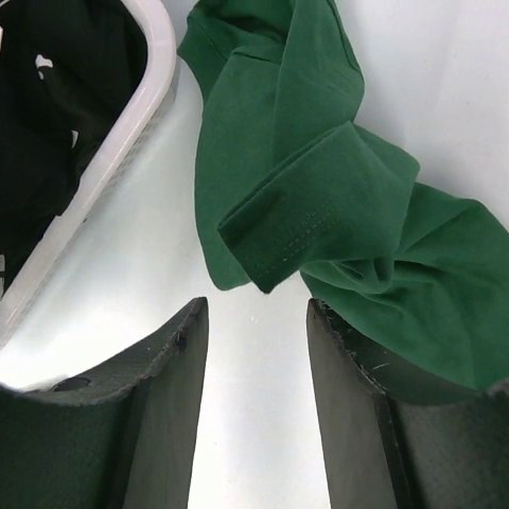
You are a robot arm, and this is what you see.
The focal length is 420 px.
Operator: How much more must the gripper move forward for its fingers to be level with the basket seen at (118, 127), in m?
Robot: 0.106m.
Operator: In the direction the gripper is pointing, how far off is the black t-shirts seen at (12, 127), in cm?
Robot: 9.0cm.
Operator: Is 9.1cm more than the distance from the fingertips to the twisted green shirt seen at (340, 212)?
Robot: Yes.
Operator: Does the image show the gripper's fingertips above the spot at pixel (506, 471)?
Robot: Yes.
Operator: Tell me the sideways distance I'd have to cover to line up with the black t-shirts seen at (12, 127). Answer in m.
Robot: 0.117m left.
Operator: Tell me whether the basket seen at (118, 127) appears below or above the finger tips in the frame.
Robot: Above.
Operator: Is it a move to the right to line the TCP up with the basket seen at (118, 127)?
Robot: No.
